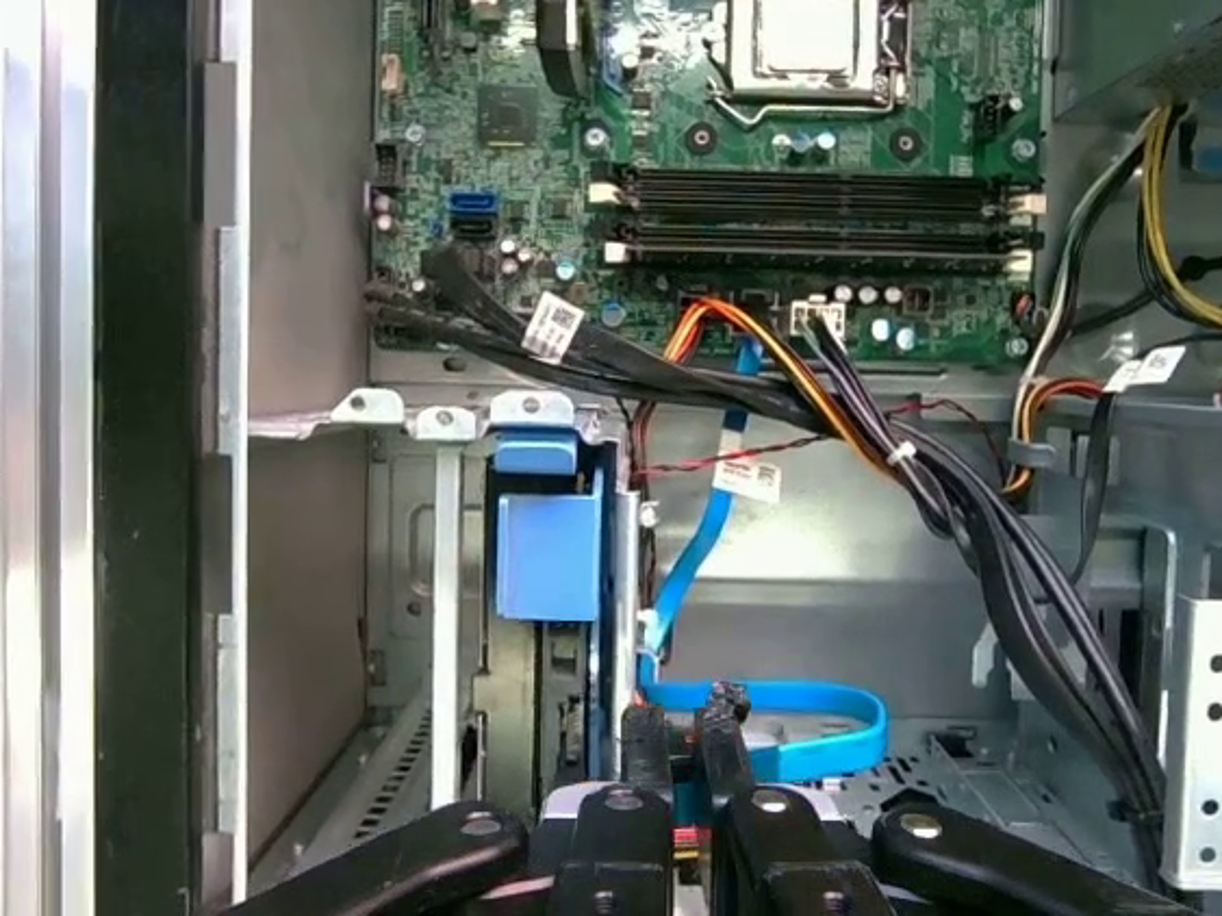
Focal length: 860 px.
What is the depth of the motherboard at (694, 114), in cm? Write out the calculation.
Real span ≈ 24.3 cm
Edges: (376, 108), (1040, 122)
Apparent span = √((1040 - 376)² + (122 - 108)²) = 664 px
Distance from the camera = focal length · real span / apparent span = 860 · 24.3 / 664 = 31.5 cm
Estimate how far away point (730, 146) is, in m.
0.312
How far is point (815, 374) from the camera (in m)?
0.264
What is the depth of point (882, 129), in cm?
31.2
